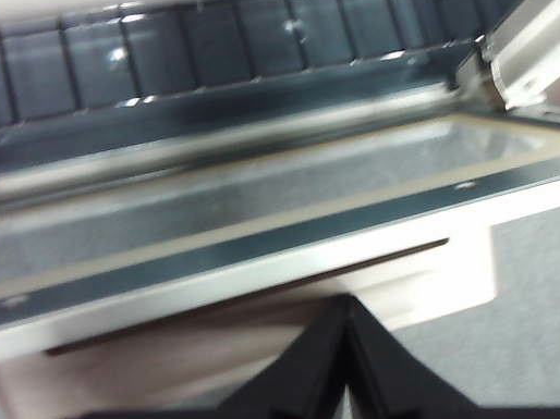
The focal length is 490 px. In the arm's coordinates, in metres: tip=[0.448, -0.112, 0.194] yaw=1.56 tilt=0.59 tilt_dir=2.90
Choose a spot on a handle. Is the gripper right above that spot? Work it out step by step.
Handle: pixel (262, 344)
Where the gripper would land: (304, 324)
Error right in the picture: about -0.022 m
Error up in the picture: about -0.004 m
Picture right, in the arm's axes = (cos(yaw), sin(yaw)) = (cos(1.56), sin(1.56)) = (0.011, 1.000)
Picture up, in the arm's axes = (-sin(yaw), cos(yaw)) = (-1.000, 0.011)
Move = error right * picture right + error up * picture up = -0.022 * (0.011, 1.000) + (-0.004) * (-1.000, 0.011) = (0.004, -0.022) m
New position = tip + move = (0.448, -0.112) + (0.004, -0.022) = (0.452, -0.134) m
Distance to move = sqrt(0.004^2 + (-0.022)^2) = 0.022 m
Lined up (within 0.02 m)? 0.022 >= 0.02, so no
